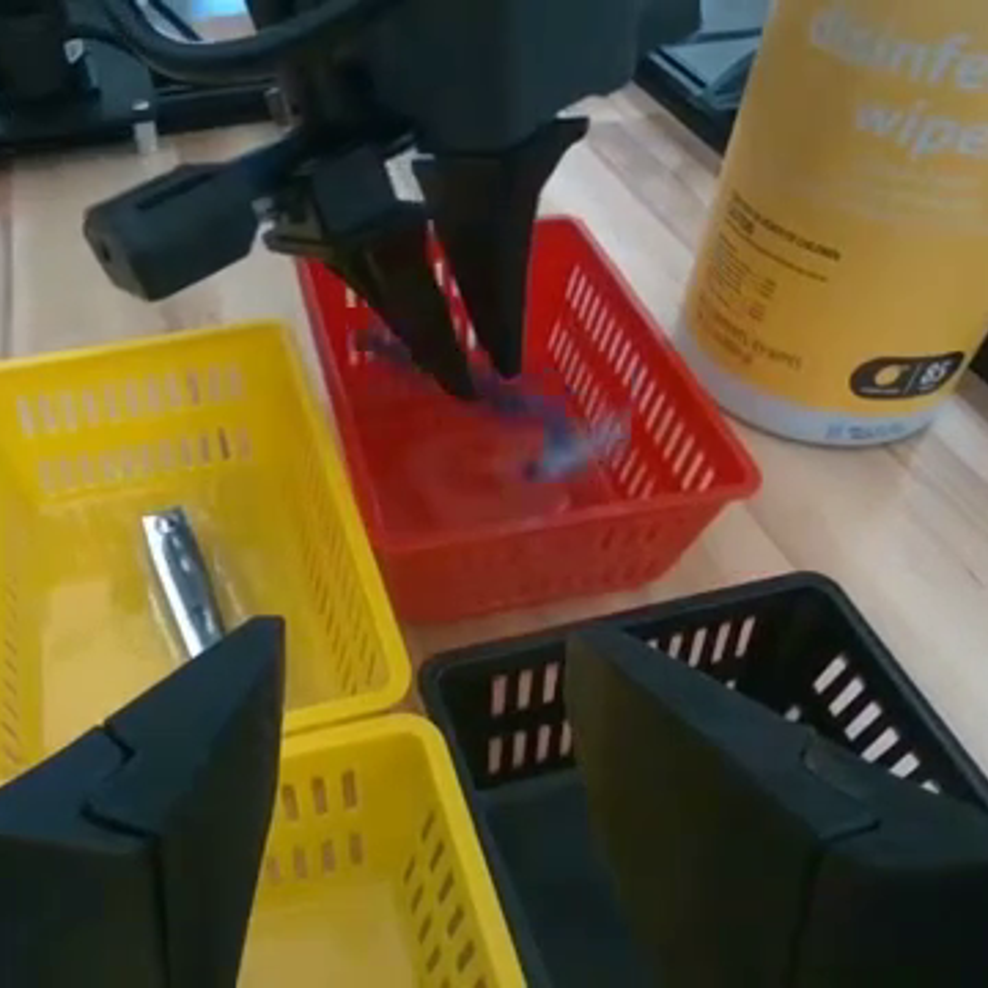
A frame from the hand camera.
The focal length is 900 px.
> Suppose someone pokes the yellow basket located at 89,437 so it slides left in the picture; does it go toward the centre or away from the centre of the frame?
away from the centre
> Would turning the camera right swing it away from or toward the black basket located at 772,632?
toward
> Which border of the image, left or right, is nearer to the yellow basket located at 89,437?
left
